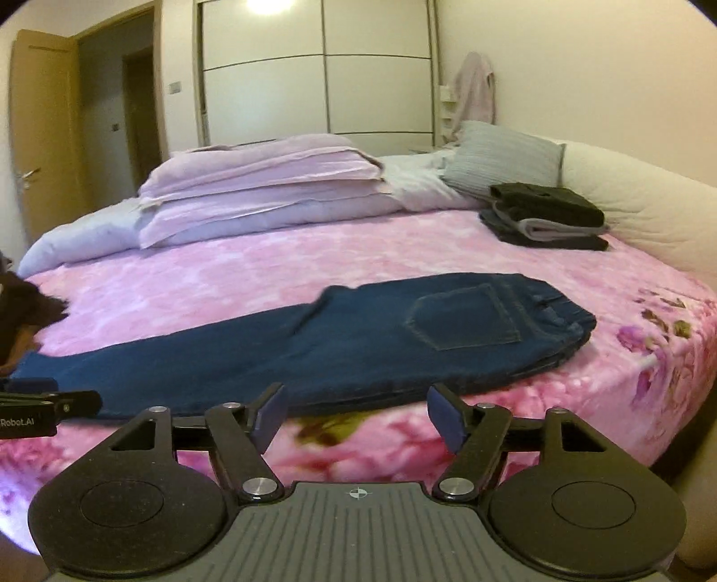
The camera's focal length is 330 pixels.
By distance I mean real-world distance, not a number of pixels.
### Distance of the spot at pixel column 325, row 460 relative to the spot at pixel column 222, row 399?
roughly 12.3 centimetres

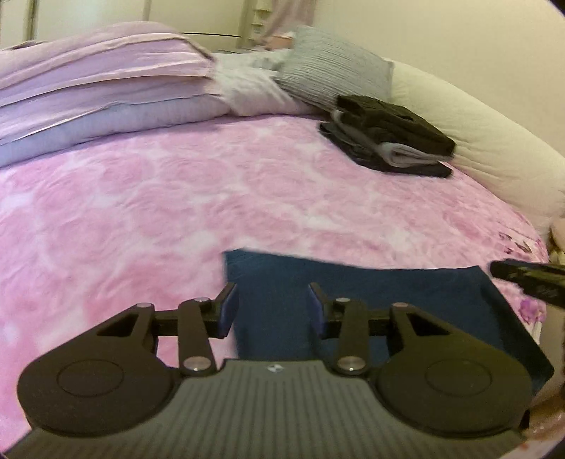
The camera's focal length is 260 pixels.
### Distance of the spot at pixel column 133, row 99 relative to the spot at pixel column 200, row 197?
roughly 28.5 centimetres

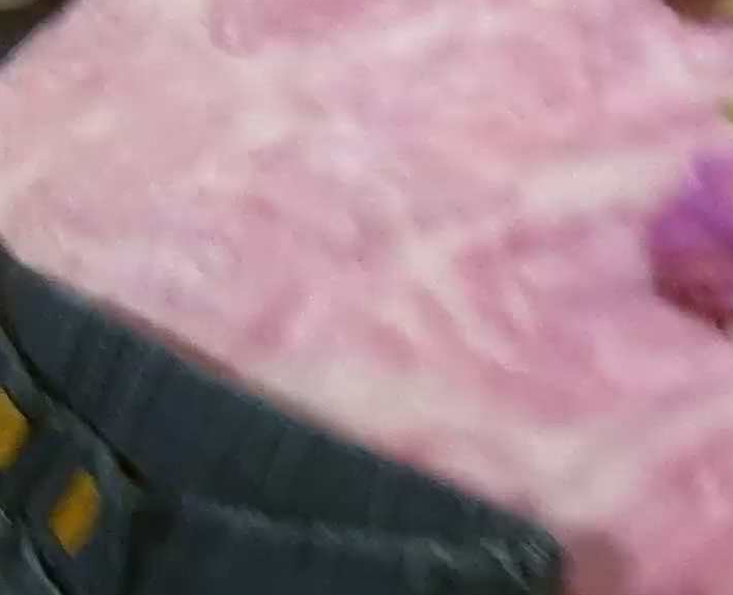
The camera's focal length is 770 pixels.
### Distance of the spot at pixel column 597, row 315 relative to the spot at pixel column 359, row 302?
roughly 7.4 centimetres

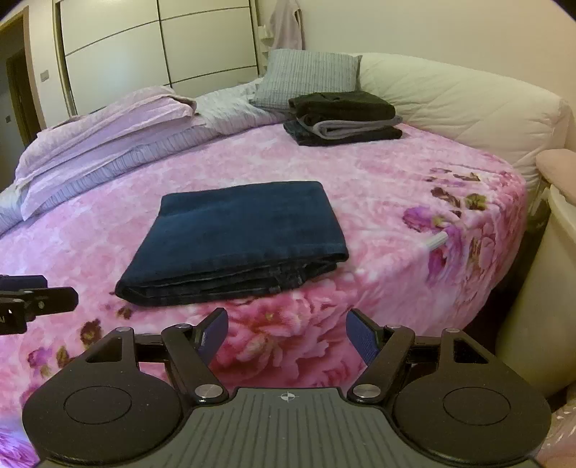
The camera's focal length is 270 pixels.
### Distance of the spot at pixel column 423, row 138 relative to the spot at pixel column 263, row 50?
roughly 173.5 centimetres

